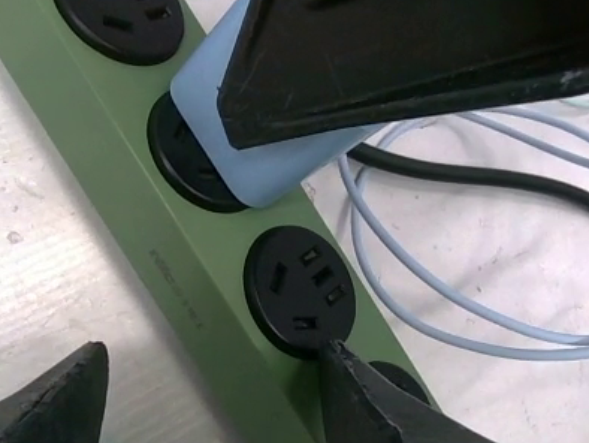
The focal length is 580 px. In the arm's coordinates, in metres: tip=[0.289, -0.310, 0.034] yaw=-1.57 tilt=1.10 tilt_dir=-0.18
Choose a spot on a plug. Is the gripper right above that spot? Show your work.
Plug: pixel (269, 172)
Where the gripper would land: (200, 356)
Offset right in the image ≈ 0.006 m
Offset up in the image ≈ 0.041 m
Image right, in the arm's axes = (cos(yaw), sin(yaw)) = (cos(-1.57), sin(-1.57)) = (0.001, -1.000)
Image up, in the arm's axes = (-sin(yaw), cos(yaw)) = (1.000, 0.001)
Move = offset right × image right + offset up × image up = 0.006 × (0.001, -1.000) + 0.041 × (1.000, 0.001) = (0.041, -0.006) m
New position = tip + move = (0.289, -0.310) + (0.041, -0.006) = (0.330, -0.316) m
Distance to move = √(0.041² + (-0.006)²) = 0.041 m
Lined up (within 0.02 m)? 0.041 ≥ 0.02, so no
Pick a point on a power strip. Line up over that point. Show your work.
Power strip: pixel (44, 60)
Where the gripper would land: (200, 356)
Offset right in the image ≈ -0.046 m
Offset up in the image ≈ 0.074 m
Image right, in the arm's axes = (cos(yaw), sin(yaw)) = (cos(-1.57), sin(-1.57)) = (0.001, -1.000)
Image up, in the arm's axes = (-sin(yaw), cos(yaw)) = (1.000, 0.001)
Move = offset right × image right + offset up × image up = -0.046 × (0.001, -1.000) + 0.074 × (1.000, 0.001) = (0.074, 0.046) m
New position = tip + move = (0.289, -0.310) + (0.074, 0.046) = (0.363, -0.264) m
Distance to move = √(0.074² + 0.046²) = 0.087 m
Lined up before the move (within 0.02 m)? 0.087 ≥ 0.02, so no
